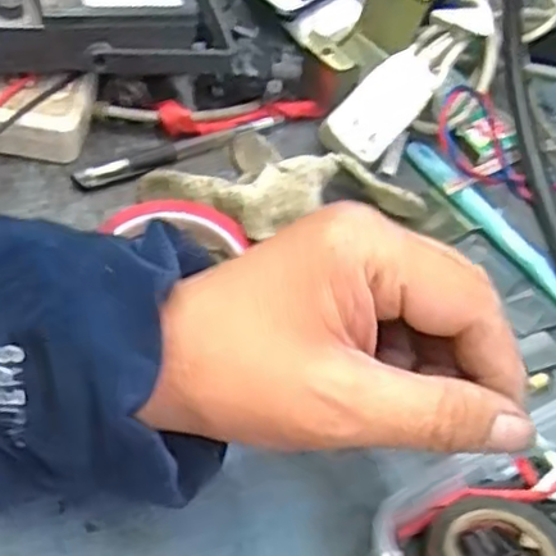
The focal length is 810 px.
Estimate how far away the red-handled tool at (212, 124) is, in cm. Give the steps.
Edge pixels: (96, 116), (323, 113)
True size across the view ~ 13.9 cm
Size in the image = sqrt((323 - 96)**2 + (116 - 113)**2) = 227 px
Depth = focal length * true size / size in the image = 810 * 13.9 / 227 = 49.6 cm
